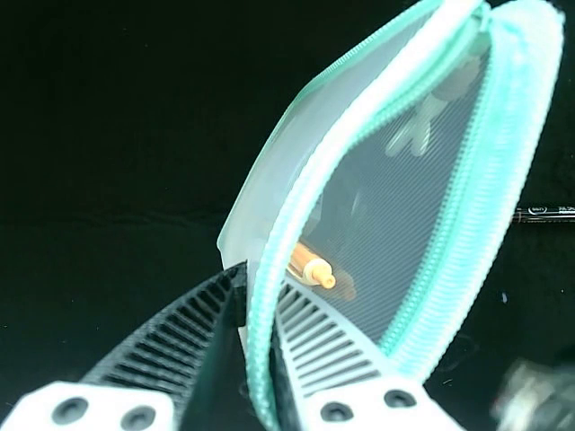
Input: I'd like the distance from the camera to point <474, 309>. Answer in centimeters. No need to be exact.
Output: Approximately 26 centimeters.
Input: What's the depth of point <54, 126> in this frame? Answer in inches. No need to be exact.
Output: Approximately 13 inches.
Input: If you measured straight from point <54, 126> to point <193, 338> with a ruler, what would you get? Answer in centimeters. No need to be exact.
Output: Approximately 29 centimeters.
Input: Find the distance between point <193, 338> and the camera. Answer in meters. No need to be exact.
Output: Approximately 0.10 meters.
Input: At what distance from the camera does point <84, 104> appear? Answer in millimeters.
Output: Approximately 318 millimeters.
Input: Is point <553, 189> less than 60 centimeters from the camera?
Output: Yes.
